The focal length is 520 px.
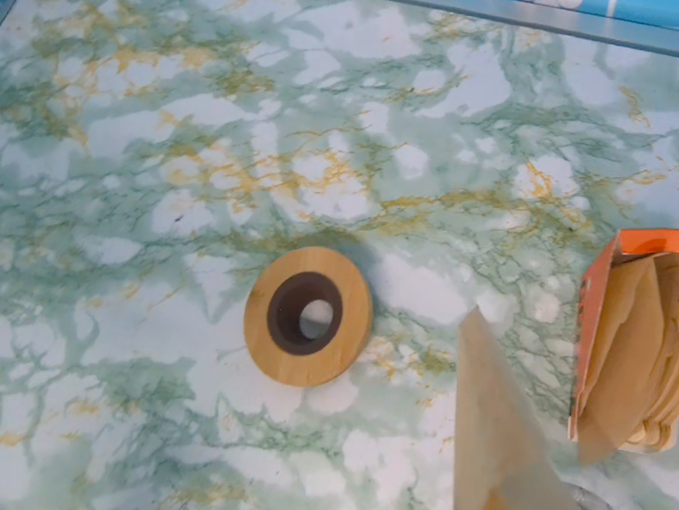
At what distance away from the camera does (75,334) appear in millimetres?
510

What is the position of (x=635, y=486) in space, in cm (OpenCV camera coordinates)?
(19.8, 14.7, 31.9)

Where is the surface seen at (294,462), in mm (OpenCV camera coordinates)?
(-28, 145, 408)

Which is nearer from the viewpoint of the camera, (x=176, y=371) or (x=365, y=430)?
(x=365, y=430)

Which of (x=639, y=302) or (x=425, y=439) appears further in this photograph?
(x=425, y=439)

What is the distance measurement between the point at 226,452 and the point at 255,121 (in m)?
0.274

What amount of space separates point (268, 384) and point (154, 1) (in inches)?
16.29

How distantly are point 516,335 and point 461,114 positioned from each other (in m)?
0.186

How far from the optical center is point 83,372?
49.6cm

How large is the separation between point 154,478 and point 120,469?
0.101 feet

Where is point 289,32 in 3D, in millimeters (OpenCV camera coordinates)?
(-43, -207, 531)

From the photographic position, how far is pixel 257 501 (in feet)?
1.346

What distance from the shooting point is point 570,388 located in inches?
13.76

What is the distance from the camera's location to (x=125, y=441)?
1.519 feet

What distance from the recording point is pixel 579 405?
0.293 m

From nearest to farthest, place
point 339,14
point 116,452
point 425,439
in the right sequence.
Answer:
point 425,439 → point 116,452 → point 339,14

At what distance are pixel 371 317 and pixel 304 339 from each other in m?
0.057

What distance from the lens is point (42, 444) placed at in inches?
19.23

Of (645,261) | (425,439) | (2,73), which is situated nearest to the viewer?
(645,261)

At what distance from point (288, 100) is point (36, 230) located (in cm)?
26.5

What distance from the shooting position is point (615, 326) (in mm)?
257

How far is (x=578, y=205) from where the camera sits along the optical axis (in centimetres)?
38.2

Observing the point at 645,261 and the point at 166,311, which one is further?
the point at 166,311
